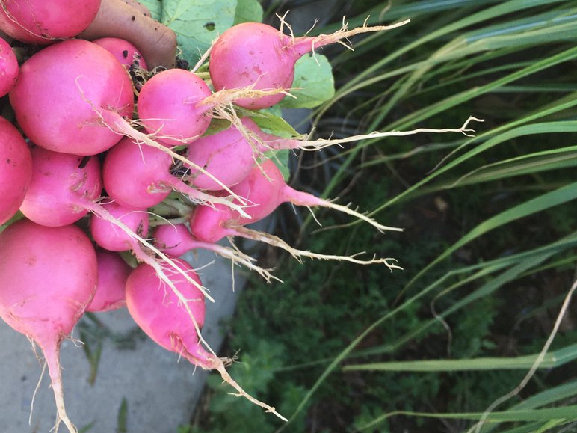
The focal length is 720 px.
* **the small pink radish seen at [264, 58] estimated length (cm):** 7.8
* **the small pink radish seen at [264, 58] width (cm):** 3.1
